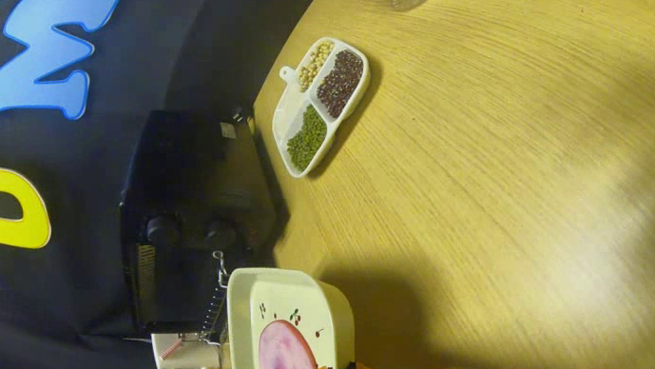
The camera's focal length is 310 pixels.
camera distance: the point at column 399, row 264 less than the black electric oven? If something is missing from the image, reply "N/A". -> Yes
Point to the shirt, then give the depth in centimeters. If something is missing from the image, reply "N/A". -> N/A
